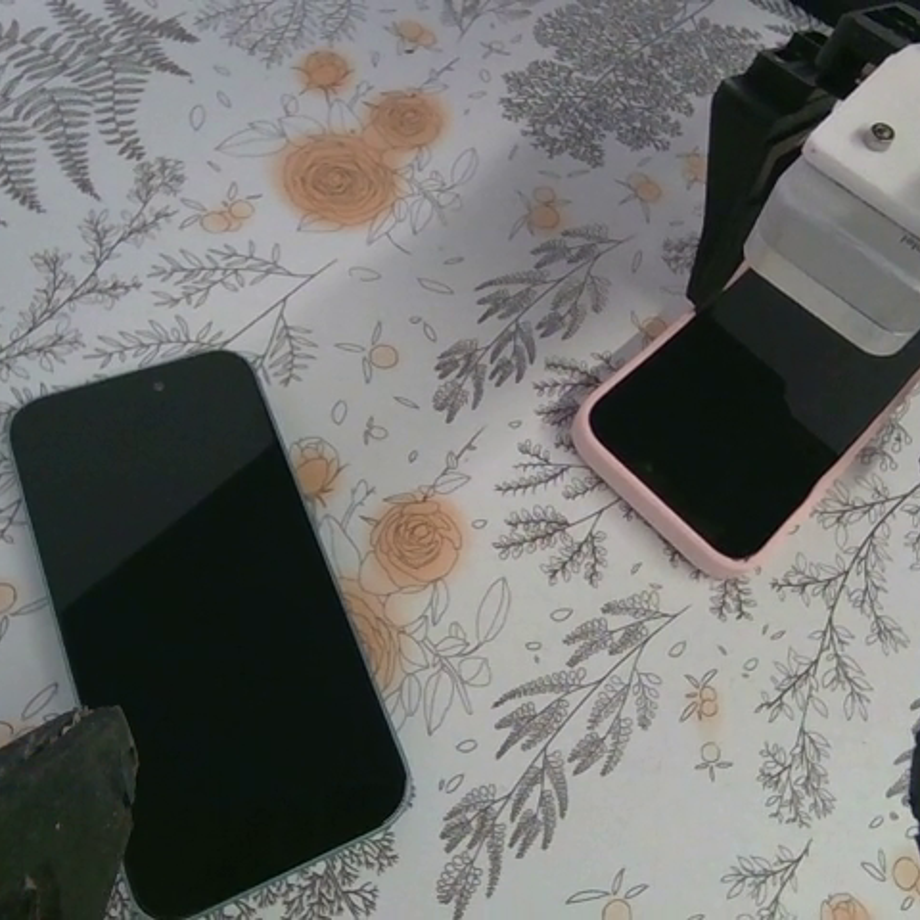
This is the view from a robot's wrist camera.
- Should a centred tool travel away from or towards the left side of the frame to grab the bare dark phone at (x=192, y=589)?
- towards
- If the gripper pushed the bare dark phone sideways away from itself, which way would the bare dark phone slide, right or left, from the camera's view?
- left
- Bucketing x into two bins where bin 0 is the right half, which does the part of the pink case at (x=723, y=566) fall in, column 1 or column 0?
- column 0
